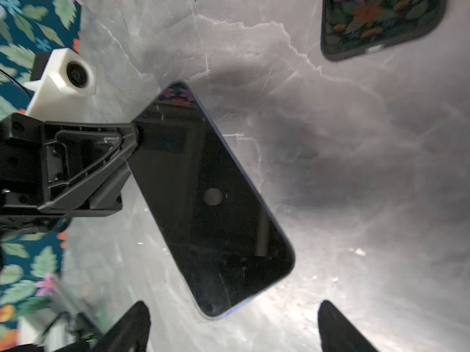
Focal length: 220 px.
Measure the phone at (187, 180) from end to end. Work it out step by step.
Real size ≈ 14.3 cm
Edges: (145, 109), (255, 294)
Apparent size = √((255 − 145)² + (294 − 109)²) = 215 px
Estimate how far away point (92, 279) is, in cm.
45.3
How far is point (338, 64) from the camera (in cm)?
17.7
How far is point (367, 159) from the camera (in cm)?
16.2
